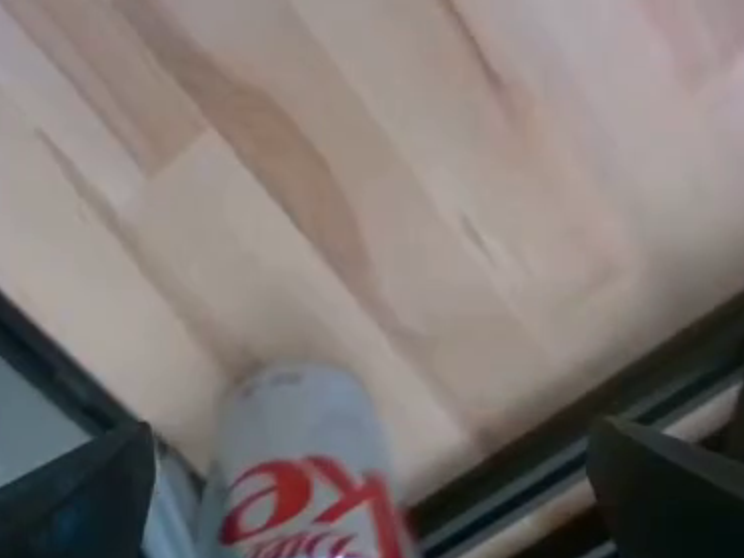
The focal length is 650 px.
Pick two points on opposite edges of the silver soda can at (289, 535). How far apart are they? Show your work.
Physical span: about 5.8 cm
Edges: (199, 535), (409, 535)
Apparent span = 409 - 199 = 210 px
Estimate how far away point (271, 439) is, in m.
0.20
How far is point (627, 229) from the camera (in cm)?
23.8
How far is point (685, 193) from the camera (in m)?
0.23
